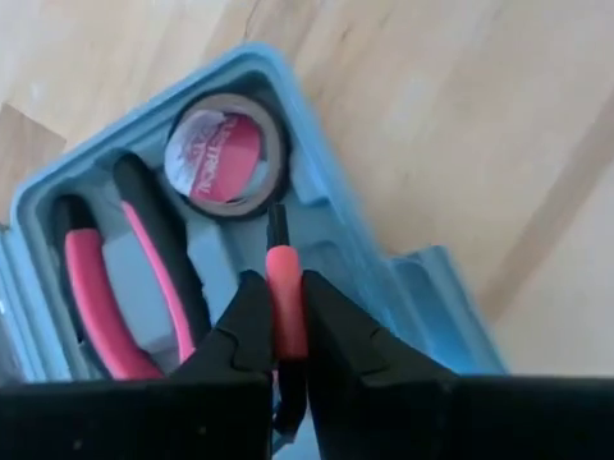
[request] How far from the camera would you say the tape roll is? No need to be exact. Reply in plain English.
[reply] I'd estimate 0.14 m.
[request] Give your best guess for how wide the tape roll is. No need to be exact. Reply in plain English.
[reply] Something like 0.04 m.
